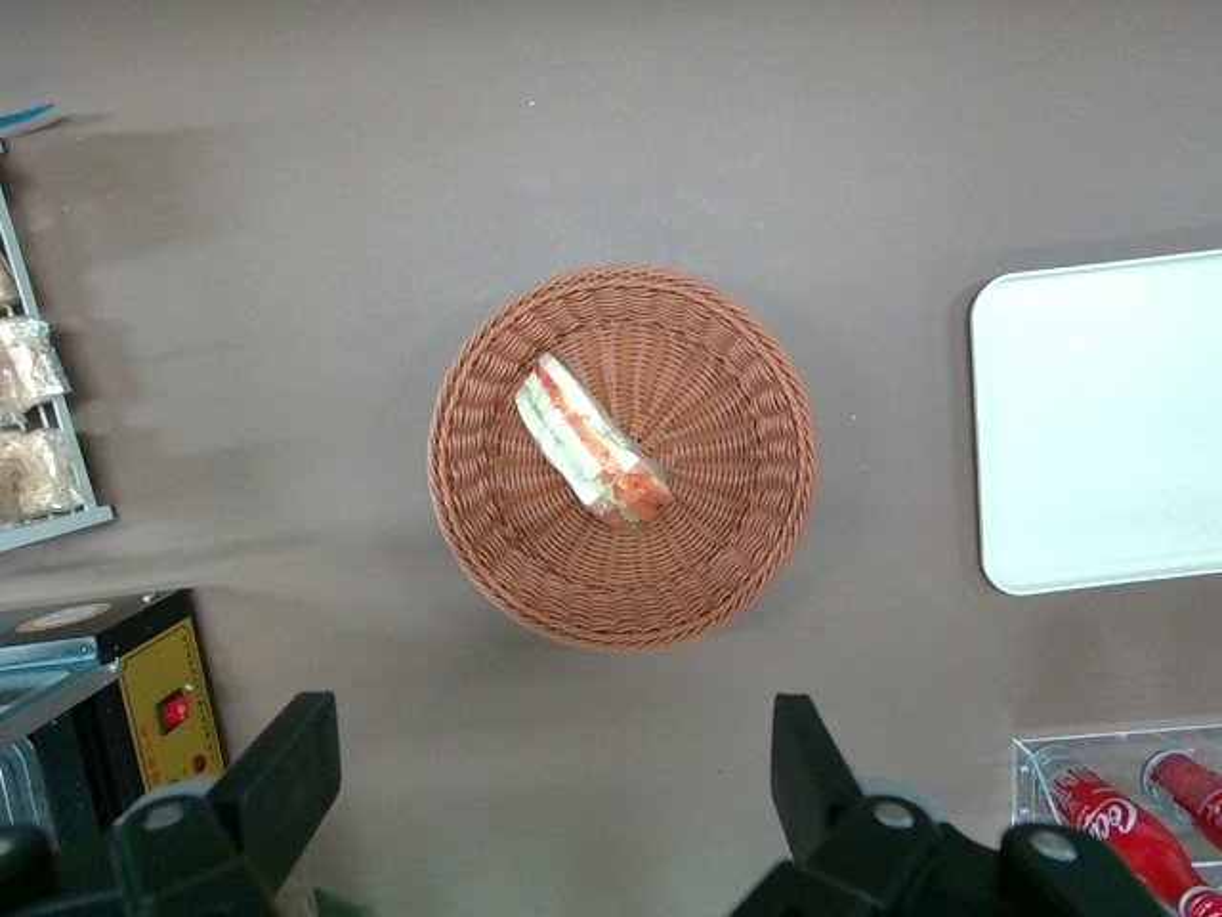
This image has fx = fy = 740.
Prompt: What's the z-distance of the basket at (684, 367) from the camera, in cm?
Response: 59.4 cm

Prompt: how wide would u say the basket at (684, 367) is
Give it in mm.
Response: 291 mm

